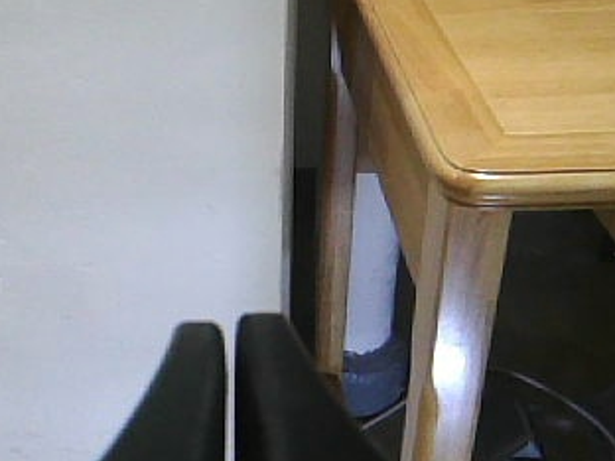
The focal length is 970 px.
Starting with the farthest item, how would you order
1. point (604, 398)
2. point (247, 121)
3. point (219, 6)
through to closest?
point (604, 398), point (247, 121), point (219, 6)

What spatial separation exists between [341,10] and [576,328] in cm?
89.2

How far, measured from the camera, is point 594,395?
58.20 inches

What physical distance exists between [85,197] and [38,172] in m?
0.05

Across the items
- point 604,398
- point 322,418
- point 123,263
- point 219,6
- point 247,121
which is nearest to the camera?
point 322,418

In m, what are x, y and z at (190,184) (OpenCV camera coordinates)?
(-0.105, -0.041, 0.874)

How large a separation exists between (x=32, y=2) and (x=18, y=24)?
2.2 cm

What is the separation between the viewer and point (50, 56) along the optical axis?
30.92 inches

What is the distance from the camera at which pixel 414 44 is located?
0.69 meters

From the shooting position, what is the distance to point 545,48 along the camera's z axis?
683 mm

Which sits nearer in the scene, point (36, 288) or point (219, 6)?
point (219, 6)

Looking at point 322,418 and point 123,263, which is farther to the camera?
point 123,263

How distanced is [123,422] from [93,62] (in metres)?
0.42

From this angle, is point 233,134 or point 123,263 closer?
point 233,134

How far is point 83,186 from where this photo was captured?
86.2cm

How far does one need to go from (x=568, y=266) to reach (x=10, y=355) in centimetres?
104.8

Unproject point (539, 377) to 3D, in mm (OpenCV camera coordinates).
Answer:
(339, 213, 1507)

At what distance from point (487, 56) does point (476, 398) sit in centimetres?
23.1

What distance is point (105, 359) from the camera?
0.98 m

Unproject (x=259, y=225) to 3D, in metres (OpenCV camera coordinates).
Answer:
(-0.044, -0.004, 0.909)

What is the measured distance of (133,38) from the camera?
78.5 cm

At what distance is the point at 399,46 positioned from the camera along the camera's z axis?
2.244ft

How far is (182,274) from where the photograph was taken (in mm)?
932
